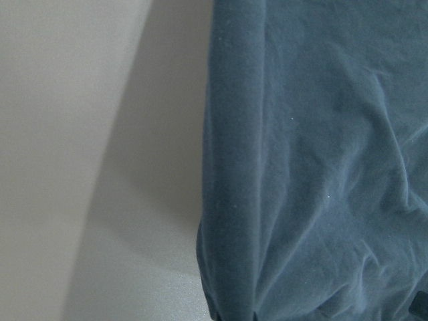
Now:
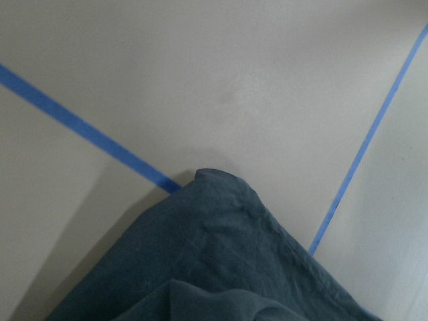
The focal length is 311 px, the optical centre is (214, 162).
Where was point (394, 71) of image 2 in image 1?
out of view
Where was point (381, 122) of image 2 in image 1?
out of view
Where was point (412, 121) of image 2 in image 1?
out of view
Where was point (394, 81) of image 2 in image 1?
out of view
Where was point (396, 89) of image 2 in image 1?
out of view
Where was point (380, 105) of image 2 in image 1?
out of view
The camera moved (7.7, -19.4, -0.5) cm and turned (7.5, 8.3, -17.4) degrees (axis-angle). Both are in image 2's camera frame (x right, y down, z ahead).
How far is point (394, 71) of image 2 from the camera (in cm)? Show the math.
In image 1: out of view, so can't triangulate
Estimated depth ≈ 36.4 cm
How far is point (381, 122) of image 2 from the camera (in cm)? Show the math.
In image 1: out of view, so can't triangulate
Estimated depth ≈ 36.2 cm
